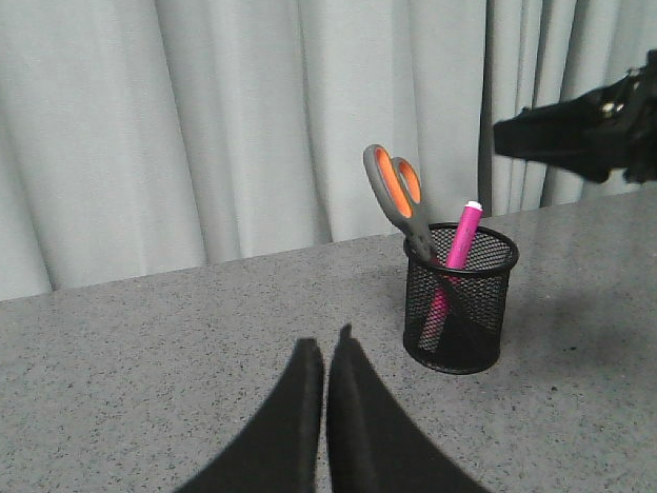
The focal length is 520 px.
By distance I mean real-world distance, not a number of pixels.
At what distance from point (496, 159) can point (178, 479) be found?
1.801 ft

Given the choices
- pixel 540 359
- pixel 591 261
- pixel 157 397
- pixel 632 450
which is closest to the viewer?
pixel 632 450

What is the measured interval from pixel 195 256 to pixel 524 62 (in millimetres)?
463

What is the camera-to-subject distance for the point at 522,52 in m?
0.63

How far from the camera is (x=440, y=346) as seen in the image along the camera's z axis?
0.42 m

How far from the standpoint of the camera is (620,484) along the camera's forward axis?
33.0 cm

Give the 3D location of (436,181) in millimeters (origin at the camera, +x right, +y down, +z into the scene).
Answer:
(145, -87, 697)

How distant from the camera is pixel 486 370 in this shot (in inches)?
16.69

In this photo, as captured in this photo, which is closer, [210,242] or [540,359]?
[540,359]

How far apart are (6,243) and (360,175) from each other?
0.37 metres

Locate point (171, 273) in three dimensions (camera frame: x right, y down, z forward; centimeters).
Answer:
(-17.2, 2.9, 57.0)

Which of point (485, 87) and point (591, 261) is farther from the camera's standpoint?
point (485, 87)

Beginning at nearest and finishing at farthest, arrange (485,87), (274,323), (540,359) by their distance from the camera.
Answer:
1. (540,359)
2. (274,323)
3. (485,87)

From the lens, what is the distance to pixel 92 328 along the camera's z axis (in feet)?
1.59

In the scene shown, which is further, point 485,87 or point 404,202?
point 485,87

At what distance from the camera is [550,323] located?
0.48 metres

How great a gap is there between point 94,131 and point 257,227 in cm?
19.3

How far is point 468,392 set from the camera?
403mm

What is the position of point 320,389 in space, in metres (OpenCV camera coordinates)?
(-0.001, 0.024, 0.089)

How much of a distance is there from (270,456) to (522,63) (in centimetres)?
67.2

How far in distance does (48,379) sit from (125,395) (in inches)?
2.77

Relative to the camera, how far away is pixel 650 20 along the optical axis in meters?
0.70

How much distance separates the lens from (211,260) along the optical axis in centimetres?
60.9
